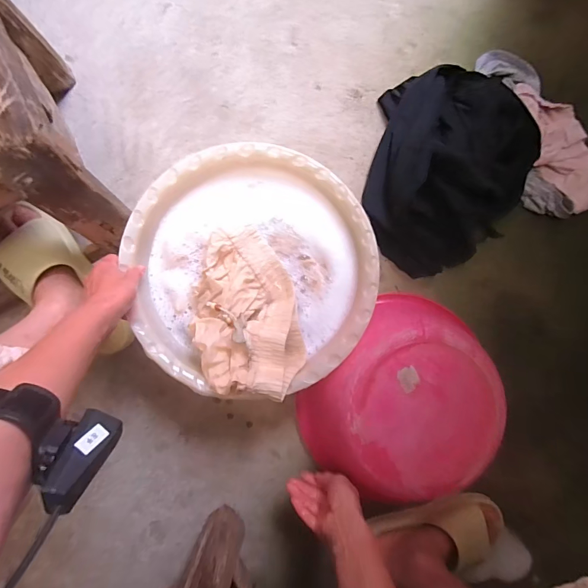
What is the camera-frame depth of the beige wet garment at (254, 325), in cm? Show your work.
Edges: (245, 229), (278, 401)
Physical span parallel to the image plane ≈ 25.0 cm
Span in pixels = √((278 − 245)² + (401 − 229)²) = 175 px
Focal length ≈ 360 px
Depth = focal length × physical span / span in pixels = 360 × 25.0 / 175 = 51.4 cm
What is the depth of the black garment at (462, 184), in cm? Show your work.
Edges: (440, 65), (440, 273)
Physical span parallel to the image plane ≈ 36.0 cm
Span in pixels = 273 − 65 = 208 px
Depth = focal length × physical span / span in pixels = 360 × 36.0 / 208 = 62.3 cm
